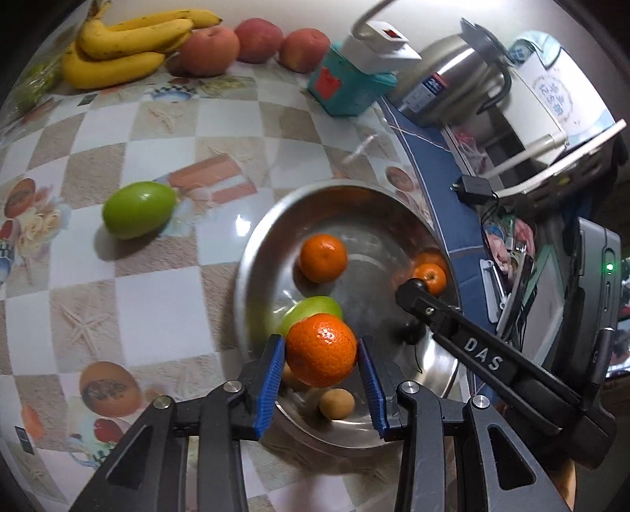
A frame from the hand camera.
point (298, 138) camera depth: 0.224 m
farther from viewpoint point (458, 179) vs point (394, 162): Point (458, 179)
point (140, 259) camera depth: 0.136 m
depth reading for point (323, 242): 0.174 m
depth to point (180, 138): 0.164 m
